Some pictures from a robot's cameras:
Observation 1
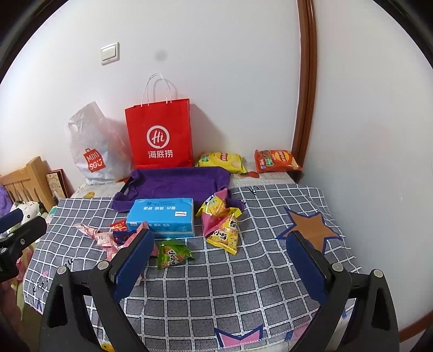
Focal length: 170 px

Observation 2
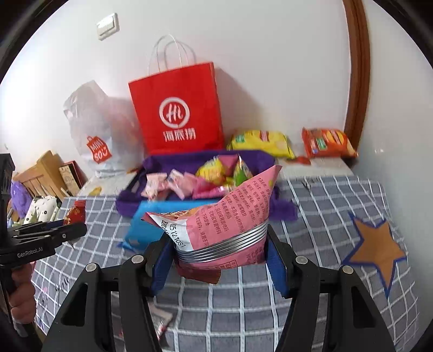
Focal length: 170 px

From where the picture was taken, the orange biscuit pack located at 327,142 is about 42.6 cm away.
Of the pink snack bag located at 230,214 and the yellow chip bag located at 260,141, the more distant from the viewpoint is the yellow chip bag.
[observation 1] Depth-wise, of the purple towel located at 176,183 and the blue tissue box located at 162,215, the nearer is the blue tissue box.
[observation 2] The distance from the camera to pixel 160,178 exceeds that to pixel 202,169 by 5.5 cm.
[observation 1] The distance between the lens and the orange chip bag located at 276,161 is 64.8 cm.
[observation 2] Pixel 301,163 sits 42.1 cm from the camera.
